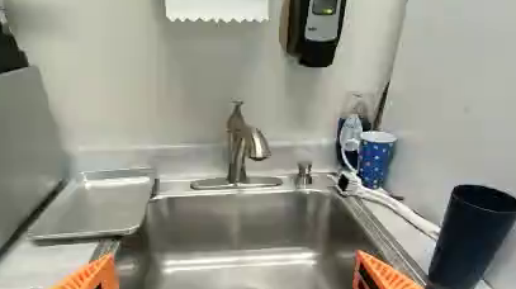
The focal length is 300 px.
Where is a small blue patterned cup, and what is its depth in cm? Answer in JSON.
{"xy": [377, 146], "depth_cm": 76.1}
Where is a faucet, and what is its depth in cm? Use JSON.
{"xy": [247, 141], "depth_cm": 63.1}
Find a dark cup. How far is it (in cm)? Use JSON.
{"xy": [481, 213], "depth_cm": 43.0}
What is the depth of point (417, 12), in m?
0.689
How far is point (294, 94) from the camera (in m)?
0.867
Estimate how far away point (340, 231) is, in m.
0.788
